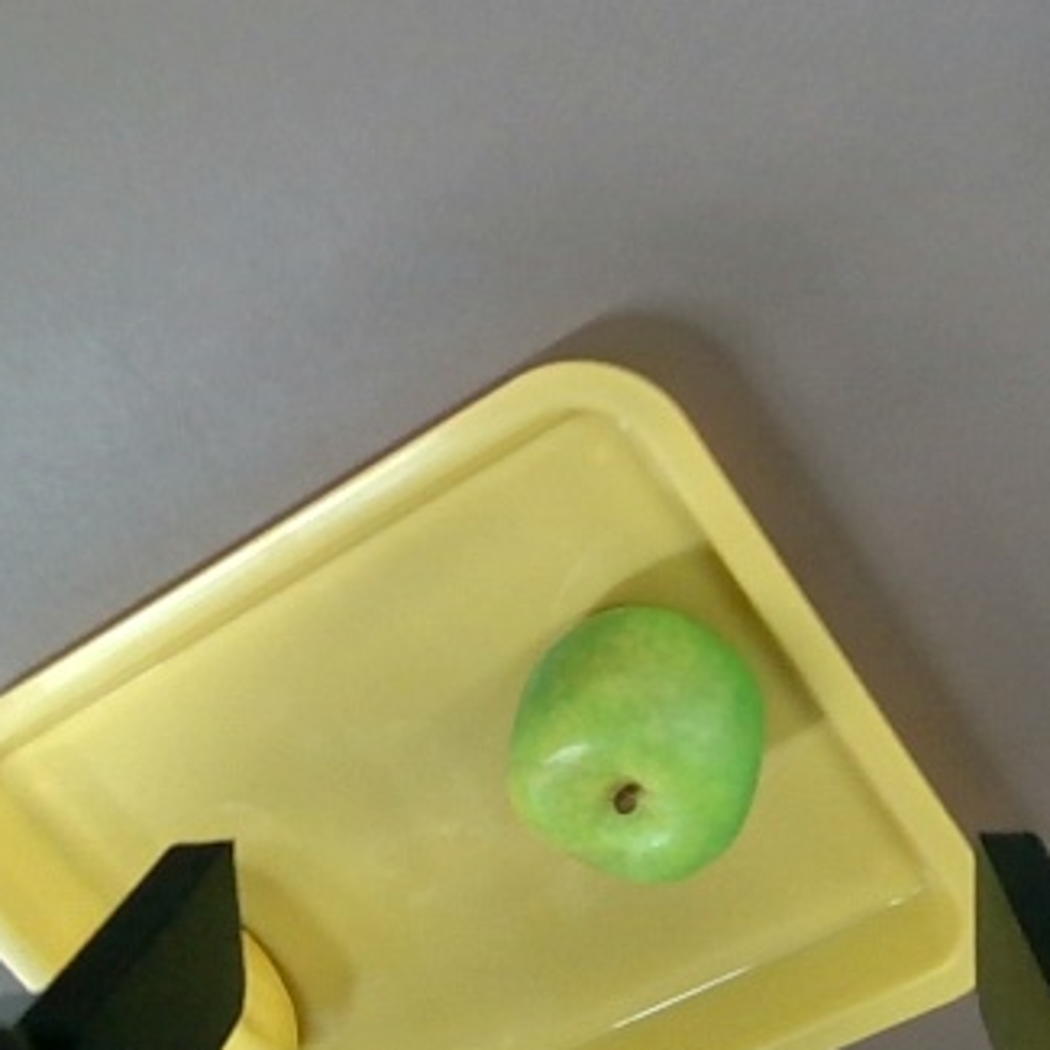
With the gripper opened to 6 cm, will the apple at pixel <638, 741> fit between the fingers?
Nope
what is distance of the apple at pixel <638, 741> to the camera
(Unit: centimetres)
About 36 cm
